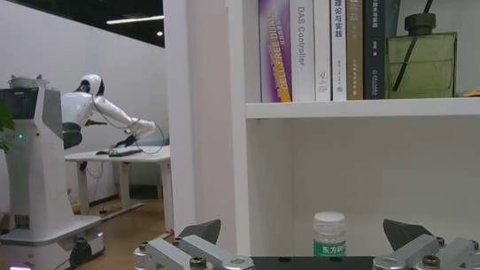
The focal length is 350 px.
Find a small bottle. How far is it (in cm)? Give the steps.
Pixel: (329, 232)
Endpoints: (313, 234), (344, 234)
Size in the image = 344 - 313 = 31 px
Real size ≈ 3.8 cm
Depth = focal length · real size / size in the image = 350 · 3.8 / 31 = 42.9 cm
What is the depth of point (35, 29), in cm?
348.1
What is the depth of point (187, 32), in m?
0.672
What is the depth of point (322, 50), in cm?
43.0
